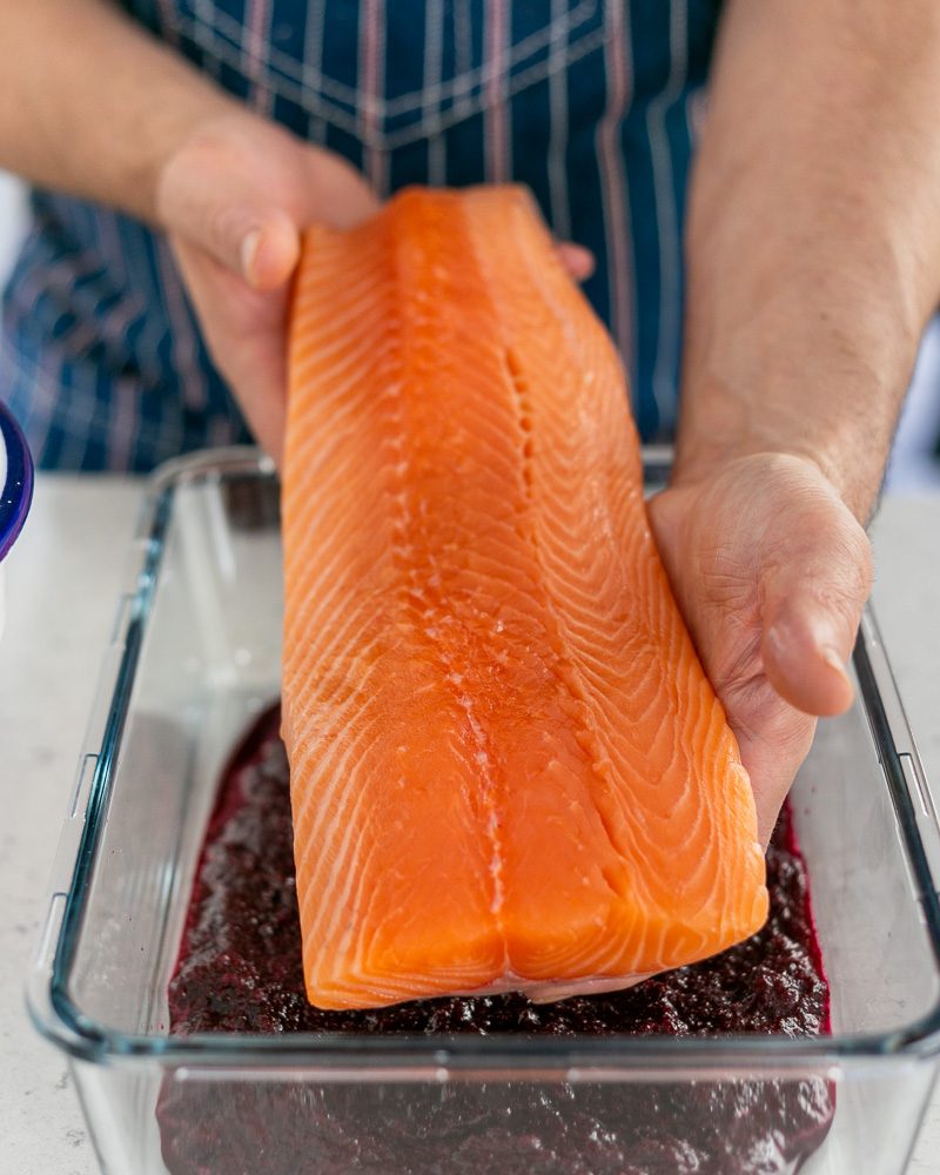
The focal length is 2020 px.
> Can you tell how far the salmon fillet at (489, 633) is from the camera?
The salmon fillet at (489, 633) sits about 24 inches away.
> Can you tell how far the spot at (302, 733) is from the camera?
The spot at (302, 733) sits about 24 inches away.
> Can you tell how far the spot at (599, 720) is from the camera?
The spot at (599, 720) sits about 24 inches away.
